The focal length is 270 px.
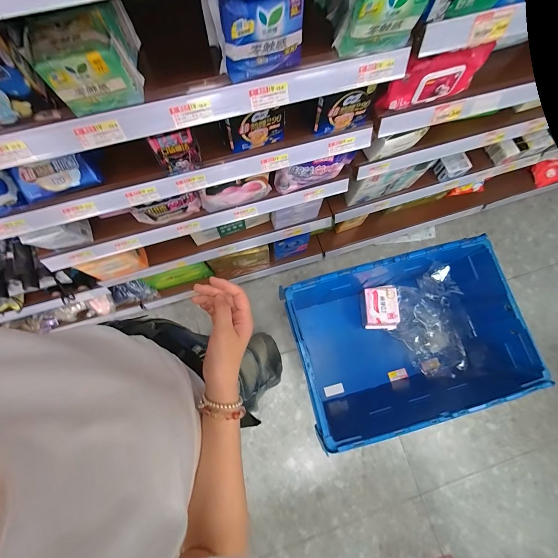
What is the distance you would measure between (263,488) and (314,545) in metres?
0.311

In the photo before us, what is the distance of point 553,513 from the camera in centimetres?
119.1

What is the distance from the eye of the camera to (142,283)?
1.197m

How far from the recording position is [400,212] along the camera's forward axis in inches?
54.45

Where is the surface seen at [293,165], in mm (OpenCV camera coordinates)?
(36, -273, 662)

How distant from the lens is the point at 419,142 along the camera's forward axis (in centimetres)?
76.0

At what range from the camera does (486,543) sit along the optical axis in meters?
1.202

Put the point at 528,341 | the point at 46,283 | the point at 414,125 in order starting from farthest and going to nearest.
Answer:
the point at 46,283 → the point at 528,341 → the point at 414,125

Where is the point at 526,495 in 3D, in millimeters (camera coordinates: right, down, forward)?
(1093, 955, 1213)

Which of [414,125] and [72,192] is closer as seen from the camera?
[72,192]

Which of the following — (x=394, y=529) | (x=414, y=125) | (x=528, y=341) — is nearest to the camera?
(x=414, y=125)

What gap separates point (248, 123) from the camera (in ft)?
1.758

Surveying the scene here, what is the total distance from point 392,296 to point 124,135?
0.834 m

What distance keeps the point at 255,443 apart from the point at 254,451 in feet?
0.107

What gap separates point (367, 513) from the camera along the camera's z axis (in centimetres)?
123.2

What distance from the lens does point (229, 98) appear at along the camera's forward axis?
43.7cm

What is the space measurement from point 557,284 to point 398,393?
4.104 ft

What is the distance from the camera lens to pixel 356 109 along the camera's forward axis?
1.852 ft

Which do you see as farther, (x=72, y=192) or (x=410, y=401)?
(x=410, y=401)

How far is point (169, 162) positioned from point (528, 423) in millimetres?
1836

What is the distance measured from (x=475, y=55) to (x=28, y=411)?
32.55 inches

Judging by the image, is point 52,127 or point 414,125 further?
point 414,125

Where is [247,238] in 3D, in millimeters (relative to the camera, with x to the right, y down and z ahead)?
(-119, -153, 1033)
